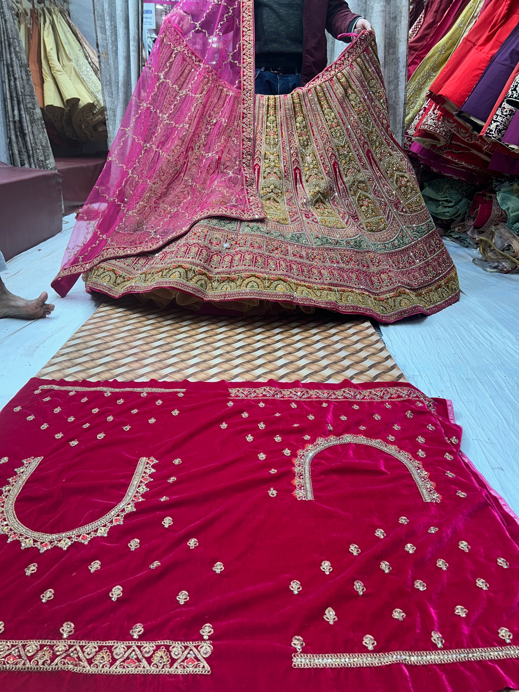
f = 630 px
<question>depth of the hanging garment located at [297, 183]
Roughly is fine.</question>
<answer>About 211 cm</answer>
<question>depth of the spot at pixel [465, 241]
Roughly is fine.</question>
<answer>About 273 cm</answer>
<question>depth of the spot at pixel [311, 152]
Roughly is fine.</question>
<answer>About 213 cm</answer>
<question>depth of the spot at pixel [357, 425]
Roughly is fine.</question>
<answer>About 140 cm</answer>
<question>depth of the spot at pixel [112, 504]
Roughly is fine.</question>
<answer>About 119 cm</answer>
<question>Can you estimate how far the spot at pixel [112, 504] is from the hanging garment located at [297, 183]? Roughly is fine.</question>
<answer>About 131 cm</answer>
